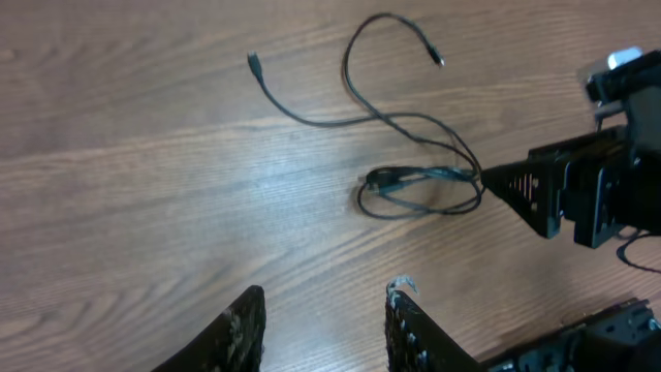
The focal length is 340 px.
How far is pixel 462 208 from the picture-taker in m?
0.462

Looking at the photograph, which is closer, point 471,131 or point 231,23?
point 231,23

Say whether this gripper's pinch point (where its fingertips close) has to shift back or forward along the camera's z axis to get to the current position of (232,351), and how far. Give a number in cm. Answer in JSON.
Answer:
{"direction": "back", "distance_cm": 2.9}

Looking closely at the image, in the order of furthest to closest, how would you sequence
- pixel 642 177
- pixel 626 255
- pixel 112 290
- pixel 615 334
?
pixel 626 255
pixel 615 334
pixel 112 290
pixel 642 177

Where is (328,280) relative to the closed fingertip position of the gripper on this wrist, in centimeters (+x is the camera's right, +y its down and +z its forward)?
(-0.2, 7.9, 30.8)

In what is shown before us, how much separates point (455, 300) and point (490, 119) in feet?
0.872

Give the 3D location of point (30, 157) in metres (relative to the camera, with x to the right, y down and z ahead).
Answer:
(-0.317, -0.030, 0.349)

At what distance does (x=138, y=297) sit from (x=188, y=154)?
0.163 meters

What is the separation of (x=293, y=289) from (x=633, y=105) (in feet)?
1.135

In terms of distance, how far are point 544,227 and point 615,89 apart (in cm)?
10.7

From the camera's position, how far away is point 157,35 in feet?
1.318

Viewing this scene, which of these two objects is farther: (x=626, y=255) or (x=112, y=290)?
(x=626, y=255)

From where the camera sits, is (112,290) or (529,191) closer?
(529,191)

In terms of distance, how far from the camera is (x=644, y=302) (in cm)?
48.6

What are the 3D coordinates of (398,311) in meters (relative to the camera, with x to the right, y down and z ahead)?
(0.016, 0.031, 0.082)

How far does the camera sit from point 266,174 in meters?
0.406

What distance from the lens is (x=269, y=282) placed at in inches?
15.21

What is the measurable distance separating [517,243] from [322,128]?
32.0 cm

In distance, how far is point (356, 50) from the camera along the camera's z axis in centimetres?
46.3

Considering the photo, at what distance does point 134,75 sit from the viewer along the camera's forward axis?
0.388m

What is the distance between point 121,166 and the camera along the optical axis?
369 mm

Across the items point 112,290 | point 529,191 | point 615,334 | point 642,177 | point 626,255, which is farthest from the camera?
point 626,255

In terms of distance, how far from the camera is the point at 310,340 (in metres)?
0.388

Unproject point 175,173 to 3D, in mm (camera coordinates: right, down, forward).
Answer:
(-178, -15, 381)

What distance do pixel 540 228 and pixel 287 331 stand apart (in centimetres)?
28.0

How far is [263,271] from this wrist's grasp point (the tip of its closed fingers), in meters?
0.309

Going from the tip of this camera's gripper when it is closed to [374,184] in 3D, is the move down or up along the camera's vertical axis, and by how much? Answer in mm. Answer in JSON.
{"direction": "up", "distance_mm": 36}
